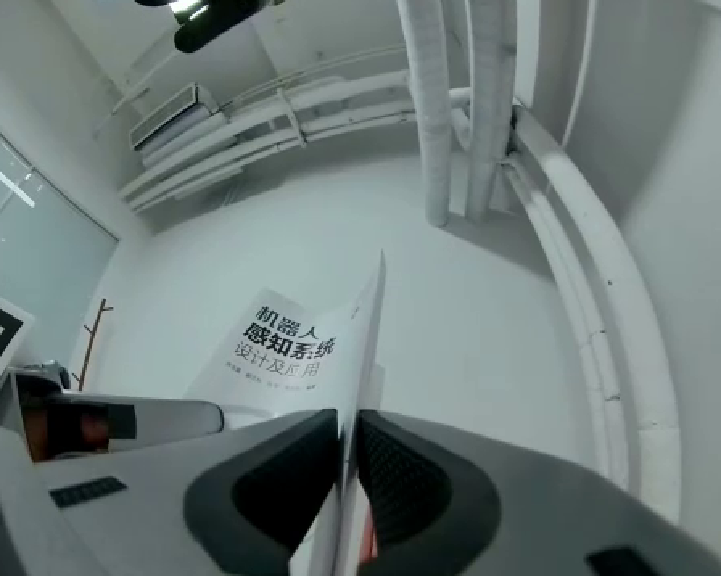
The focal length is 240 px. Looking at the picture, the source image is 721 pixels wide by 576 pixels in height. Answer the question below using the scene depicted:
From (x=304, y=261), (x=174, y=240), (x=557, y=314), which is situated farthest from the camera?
(x=174, y=240)

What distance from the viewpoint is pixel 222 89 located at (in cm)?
118.0

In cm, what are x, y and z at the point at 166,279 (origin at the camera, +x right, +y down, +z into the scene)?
(-105.8, -5.3, 111.0)

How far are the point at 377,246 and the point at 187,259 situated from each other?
1.008 m

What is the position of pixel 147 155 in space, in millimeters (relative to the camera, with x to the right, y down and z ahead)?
(-1747, -1115, 1457)

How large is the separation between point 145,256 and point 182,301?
0.865 meters

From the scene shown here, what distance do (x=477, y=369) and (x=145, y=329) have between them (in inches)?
59.48

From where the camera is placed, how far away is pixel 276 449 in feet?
0.221

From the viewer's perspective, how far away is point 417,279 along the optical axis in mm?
621

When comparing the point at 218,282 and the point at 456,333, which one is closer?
the point at 456,333

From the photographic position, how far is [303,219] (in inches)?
33.57

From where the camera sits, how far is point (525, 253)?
0.540m

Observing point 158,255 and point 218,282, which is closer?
point 218,282

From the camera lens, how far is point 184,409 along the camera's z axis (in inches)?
5.46

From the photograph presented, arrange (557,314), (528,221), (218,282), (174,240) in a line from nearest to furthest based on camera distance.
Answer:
1. (557,314)
2. (528,221)
3. (218,282)
4. (174,240)

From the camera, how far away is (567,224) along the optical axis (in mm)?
513

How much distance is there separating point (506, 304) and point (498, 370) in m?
0.151

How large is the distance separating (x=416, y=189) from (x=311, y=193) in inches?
15.86

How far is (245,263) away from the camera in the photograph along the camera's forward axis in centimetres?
88.3

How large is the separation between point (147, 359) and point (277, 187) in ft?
3.470

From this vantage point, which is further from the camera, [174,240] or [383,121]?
[174,240]

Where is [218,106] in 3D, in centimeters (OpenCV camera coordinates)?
(-95.8, -124.7, 128.6)

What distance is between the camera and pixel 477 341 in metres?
0.514
